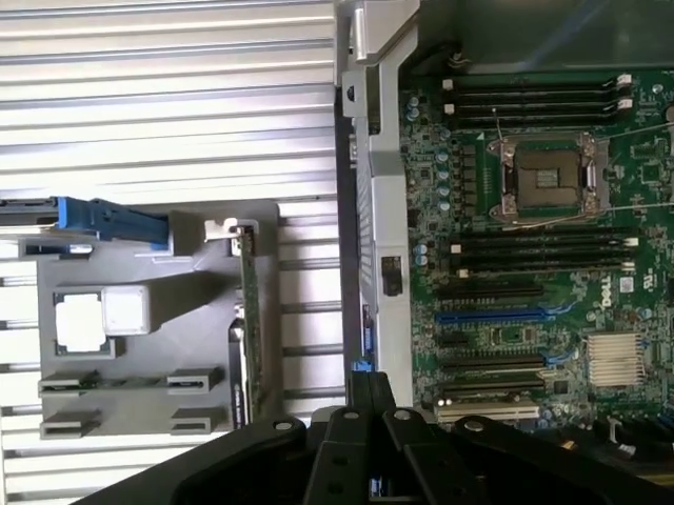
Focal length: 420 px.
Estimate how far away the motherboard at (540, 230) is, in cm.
36.1
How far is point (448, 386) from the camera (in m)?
0.356
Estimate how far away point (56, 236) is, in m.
0.249
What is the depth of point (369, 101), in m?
0.220
